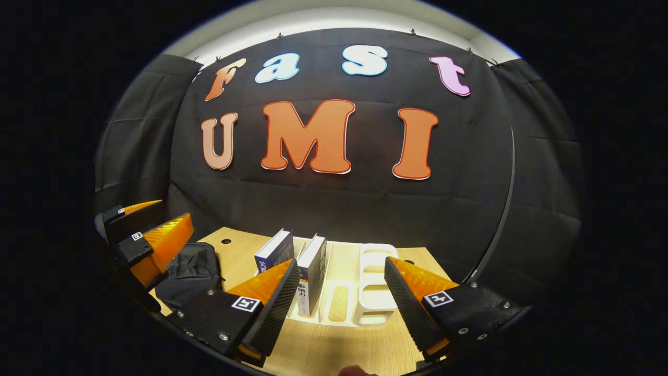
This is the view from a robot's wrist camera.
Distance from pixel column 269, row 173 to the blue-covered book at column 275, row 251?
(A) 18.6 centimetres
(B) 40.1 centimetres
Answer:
B
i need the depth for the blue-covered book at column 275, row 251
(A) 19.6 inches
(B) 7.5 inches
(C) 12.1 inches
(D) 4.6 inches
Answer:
C
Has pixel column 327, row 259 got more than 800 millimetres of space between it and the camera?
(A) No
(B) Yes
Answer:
A
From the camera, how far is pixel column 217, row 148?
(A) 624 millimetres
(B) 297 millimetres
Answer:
A
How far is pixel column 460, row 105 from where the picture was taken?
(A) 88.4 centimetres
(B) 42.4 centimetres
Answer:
B
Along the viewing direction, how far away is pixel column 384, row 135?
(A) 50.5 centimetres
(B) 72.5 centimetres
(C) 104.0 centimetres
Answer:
A
